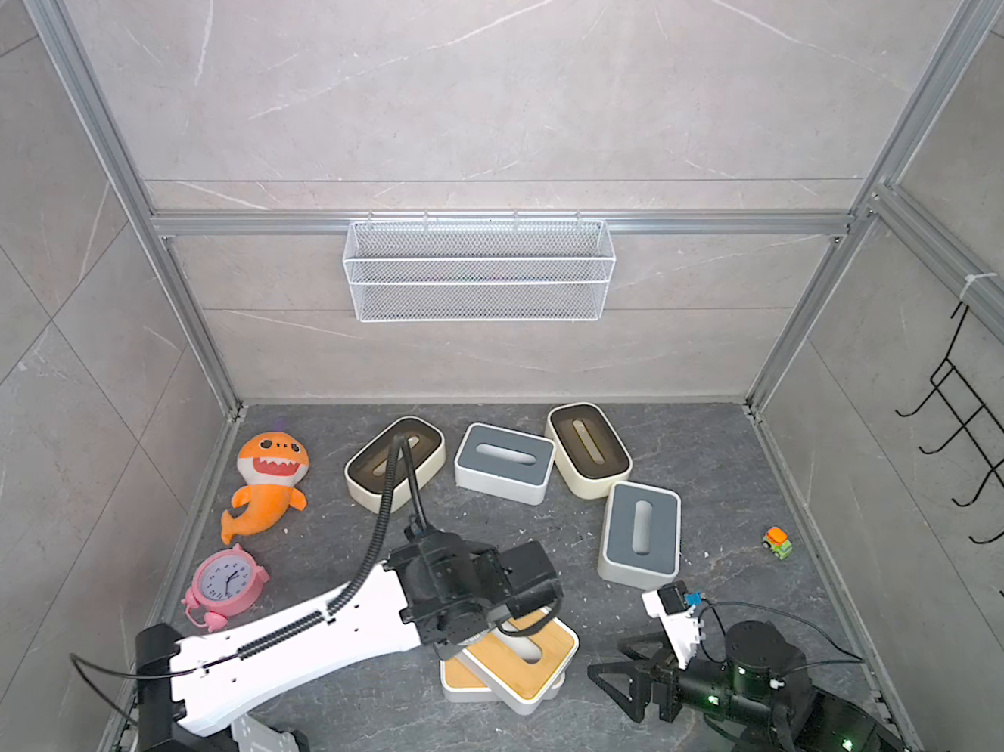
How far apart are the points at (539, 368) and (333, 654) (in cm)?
89.1
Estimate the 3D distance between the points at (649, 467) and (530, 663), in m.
0.529
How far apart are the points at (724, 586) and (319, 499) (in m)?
0.754
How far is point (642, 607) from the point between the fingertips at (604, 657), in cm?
10.0
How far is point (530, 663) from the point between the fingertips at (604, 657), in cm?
10.5
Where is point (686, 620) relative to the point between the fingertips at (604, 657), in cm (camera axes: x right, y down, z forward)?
7.9, -6.8, -6.7
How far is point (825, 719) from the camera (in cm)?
54.8
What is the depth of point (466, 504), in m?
1.062
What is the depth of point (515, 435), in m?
1.094
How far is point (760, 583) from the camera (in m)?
0.960
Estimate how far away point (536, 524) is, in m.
1.032
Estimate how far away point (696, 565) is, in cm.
98.2
